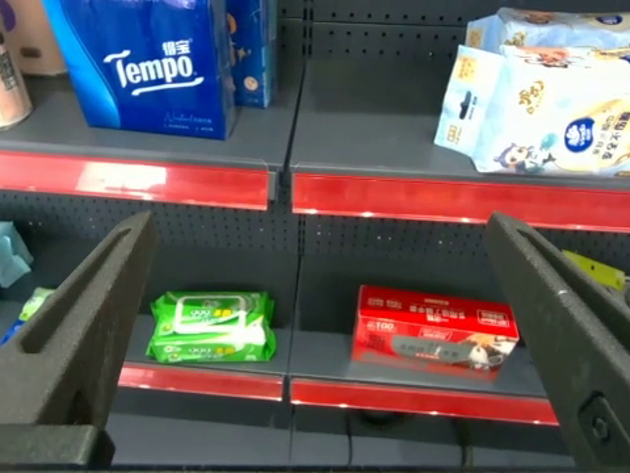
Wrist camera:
(1) which one is more distant point (335,234) or point (479,87)
a: point (479,87)
b: point (335,234)
Solution: b
(2) which one is more distant point (189,143) or point (297,44)
a: point (297,44)
b: point (189,143)
Solution: a
(3) Say how far point (479,87) is from point (429,205).
a: 4 cm
b: 7 cm
c: 12 cm
Solution: c
(4) Quick check: how far is point (189,143) from point (297,44)?
a: 26 cm
b: 125 cm
c: 57 cm
Solution: a
(5) Range to point (429,205)?
a: 43 cm
b: 202 cm
c: 93 cm
d: 20 cm
Solution: a
